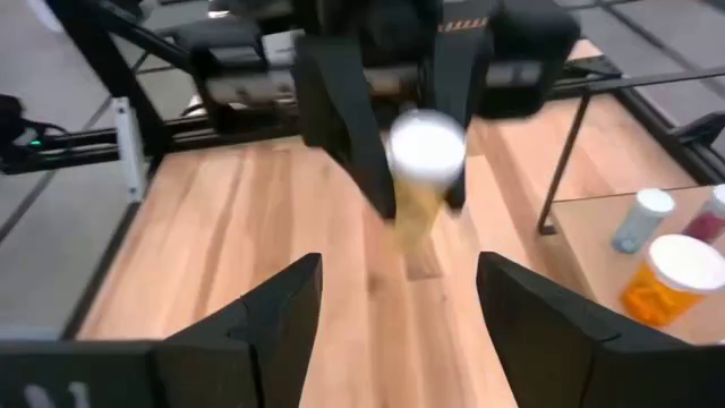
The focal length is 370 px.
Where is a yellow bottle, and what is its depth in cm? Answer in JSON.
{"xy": [426, 142], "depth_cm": 13.0}
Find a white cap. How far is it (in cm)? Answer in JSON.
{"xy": [685, 261], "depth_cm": 25.1}
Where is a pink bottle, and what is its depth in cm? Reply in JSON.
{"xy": [706, 228], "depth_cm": 31.1}
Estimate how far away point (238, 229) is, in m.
0.476
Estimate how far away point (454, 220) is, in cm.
44.3
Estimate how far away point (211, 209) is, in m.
0.507
